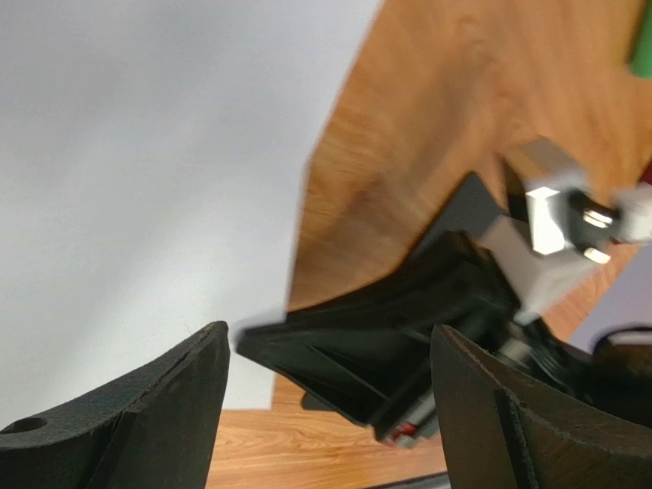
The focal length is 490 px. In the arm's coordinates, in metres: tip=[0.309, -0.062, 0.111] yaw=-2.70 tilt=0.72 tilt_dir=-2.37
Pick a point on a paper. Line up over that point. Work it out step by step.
Paper: pixel (83, 135)
Going straight down, the gripper lands at: (184, 207)
Gap right in the picture ≈ -0.031 m
Gap up in the picture ≈ 0.041 m
Picture right, in the arm's axes = (cos(yaw), sin(yaw)) = (cos(-2.70), sin(-2.70)) = (-0.904, -0.427)
Picture up, in the arm's axes = (-sin(yaw), cos(yaw)) = (0.427, -0.904)
Move = gap right × picture right + gap up × picture up = -0.031 × (-0.904, -0.427) + 0.041 × (0.427, -0.904) = (0.046, -0.024) m
New position = tip + move = (0.309, -0.062) + (0.046, -0.024) = (0.355, -0.086) m
Distance to move = √(0.046² + (-0.024)²) = 0.052 m
Lined up before the move (within 0.02 m)? 0.052 ≥ 0.02, so no
